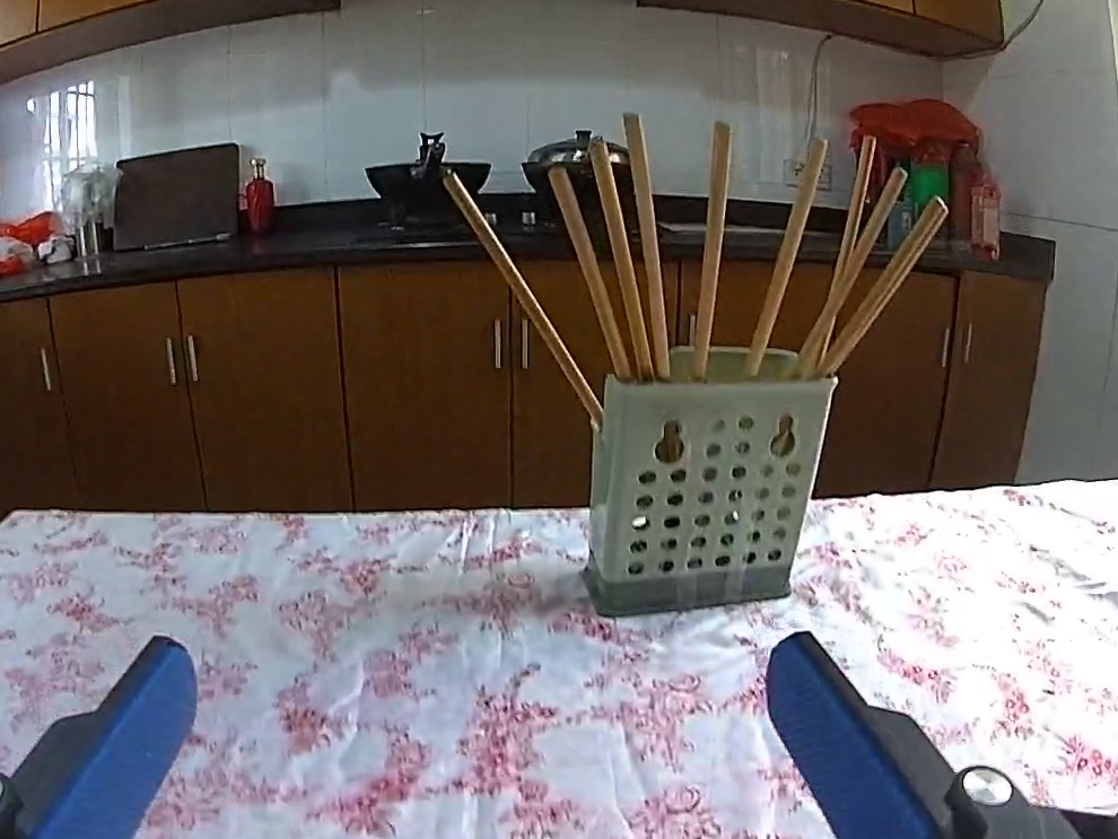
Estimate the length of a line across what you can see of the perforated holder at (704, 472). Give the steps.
Physical span ≈ 15.4 cm
Edges: (703, 605), (717, 349)
Apparent span = √((717 - 703)² + (605 - 349)²) = 256 px
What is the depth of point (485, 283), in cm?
146.7
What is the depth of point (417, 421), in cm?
157.2
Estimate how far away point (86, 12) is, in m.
1.362
